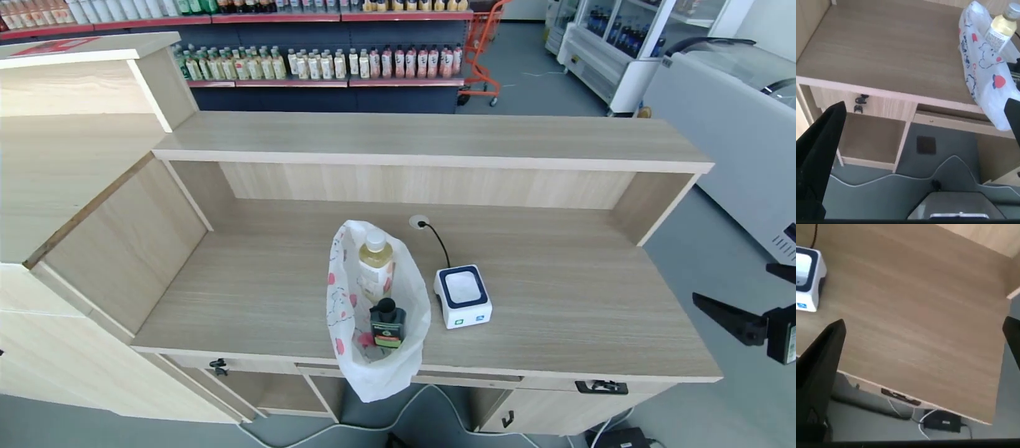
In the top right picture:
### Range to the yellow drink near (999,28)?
Somewhere near 51.1 centimetres.

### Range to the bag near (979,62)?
Somewhere near 45.8 centimetres.

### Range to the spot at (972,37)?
Somewhere near 48.9 centimetres.

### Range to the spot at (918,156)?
Somewhere near 116.4 centimetres.

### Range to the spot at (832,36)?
Somewhere near 57.5 centimetres.

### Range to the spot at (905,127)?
Somewhere near 69.3 centimetres.

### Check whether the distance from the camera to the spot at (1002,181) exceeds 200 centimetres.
no

